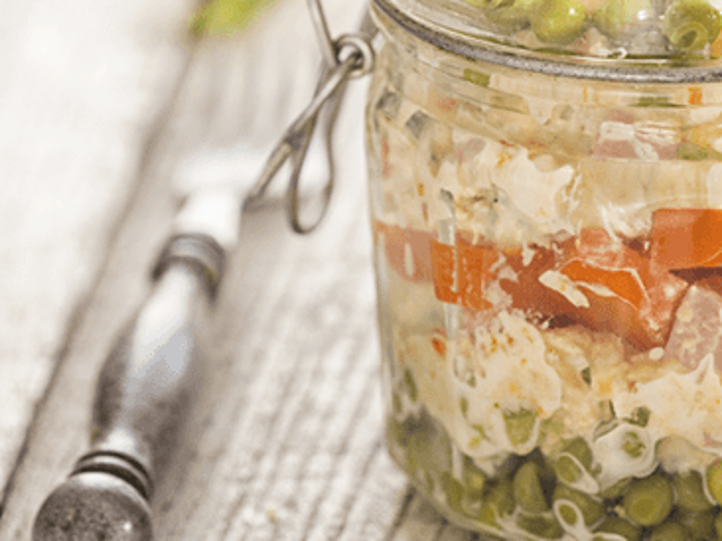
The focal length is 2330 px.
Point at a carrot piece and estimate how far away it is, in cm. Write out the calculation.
Location: (567, 285)
Endpoints: (434, 265), (679, 301)
Apparent span = sqrt((679 - 434)^2 + (301 - 265)^2) = 248 px
Physical span: about 3.1 cm
Distance = focal length * physical span / apparent span = 2330 * 3.1 / 248 = 29.1 cm
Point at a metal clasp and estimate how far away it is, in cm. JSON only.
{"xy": [334, 62], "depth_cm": 32.5}
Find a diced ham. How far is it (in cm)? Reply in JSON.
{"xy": [709, 326], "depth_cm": 29.0}
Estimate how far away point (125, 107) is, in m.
0.435
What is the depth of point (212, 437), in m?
0.345
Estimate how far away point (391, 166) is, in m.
0.316
